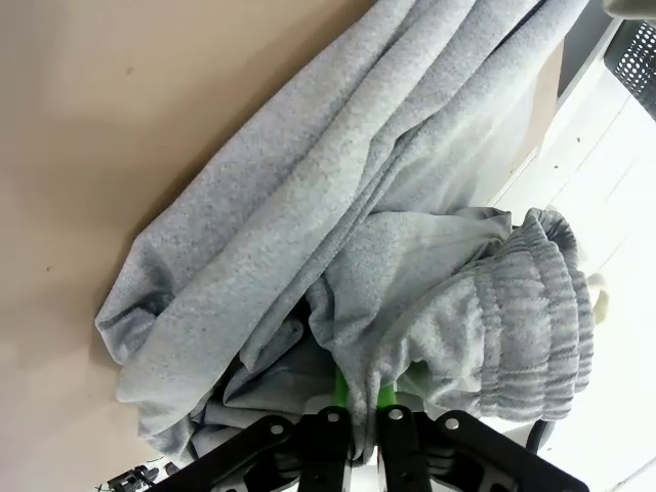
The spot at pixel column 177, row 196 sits 8.9 cm from the camera.
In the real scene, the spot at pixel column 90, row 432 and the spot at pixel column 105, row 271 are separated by 13.2 cm, point to point.
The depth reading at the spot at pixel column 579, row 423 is 141.3 cm.
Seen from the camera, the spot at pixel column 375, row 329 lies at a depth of 12.2 cm.
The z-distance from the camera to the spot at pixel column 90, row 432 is 15.3 cm.
